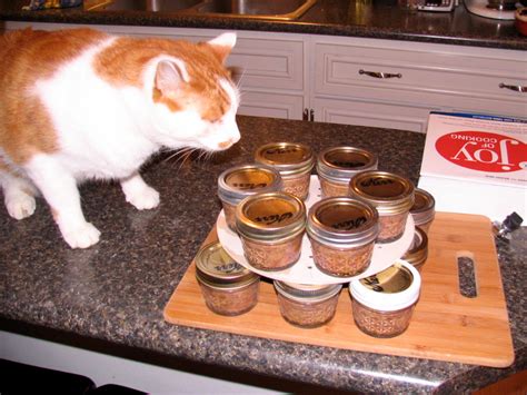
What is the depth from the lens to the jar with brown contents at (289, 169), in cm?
86.6
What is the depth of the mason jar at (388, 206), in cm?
76.3
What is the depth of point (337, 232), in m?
0.693
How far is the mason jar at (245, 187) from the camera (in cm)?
81.2
